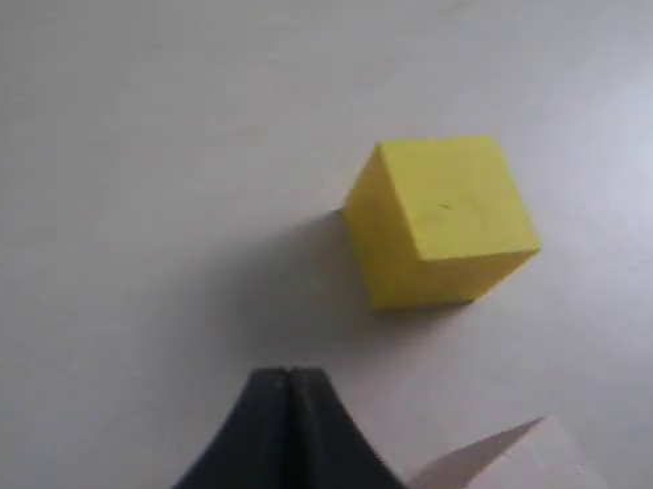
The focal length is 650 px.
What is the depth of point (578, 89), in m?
0.43
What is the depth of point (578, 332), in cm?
34.1
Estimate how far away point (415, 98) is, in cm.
39.1
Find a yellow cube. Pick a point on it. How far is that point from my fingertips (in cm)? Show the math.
Where the fingertips would meet: at (296, 417), depth: about 12.0 cm
Yellow cube: at (440, 226), depth: about 27.6 cm
Forward = object depth - fingertip depth = 27.6 - 12.0 = 15.6 cm
Right of the fingertips: about 6.3 cm
Down from the fingertips: about -3.9 cm
Straight-line distance = sqrt(forward^2 + right^2 + down^2) = sqrt(15.6^2 + 6.3^2 + (-3.9)^2) = 17.3 cm
